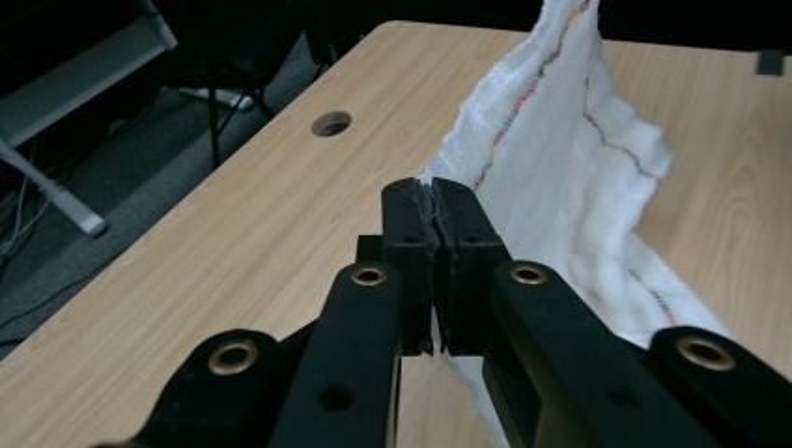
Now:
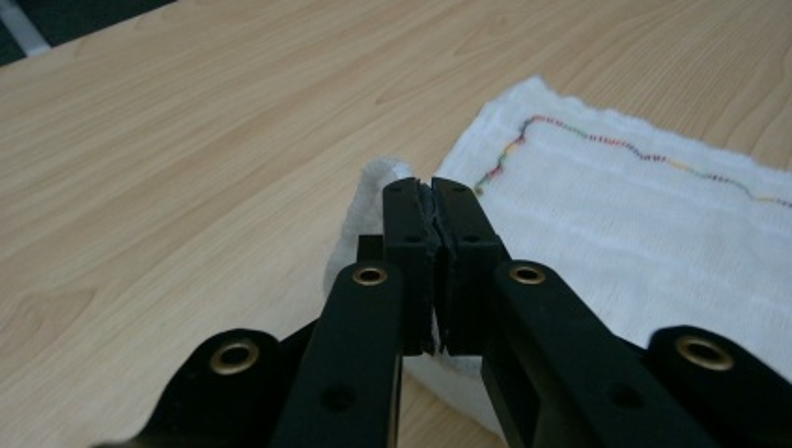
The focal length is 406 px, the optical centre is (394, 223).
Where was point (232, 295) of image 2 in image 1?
hidden
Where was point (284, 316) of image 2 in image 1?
hidden
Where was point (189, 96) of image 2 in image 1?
[218, 253]
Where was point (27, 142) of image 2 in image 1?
[135, 311]
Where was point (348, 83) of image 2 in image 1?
[311, 213]
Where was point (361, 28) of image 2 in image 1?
[313, 171]
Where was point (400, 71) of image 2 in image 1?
[343, 194]
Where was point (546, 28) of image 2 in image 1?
[435, 129]
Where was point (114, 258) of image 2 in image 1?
hidden
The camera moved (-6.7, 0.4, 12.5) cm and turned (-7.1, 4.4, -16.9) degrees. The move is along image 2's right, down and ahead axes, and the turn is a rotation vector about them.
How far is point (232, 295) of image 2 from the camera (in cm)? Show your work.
Match in image 1: hidden, so can't triangulate
Depth by eye ≈ 17.2 cm
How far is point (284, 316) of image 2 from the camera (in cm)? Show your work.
Match in image 1: hidden, so can't triangulate
Depth by eye ≈ 16.8 cm
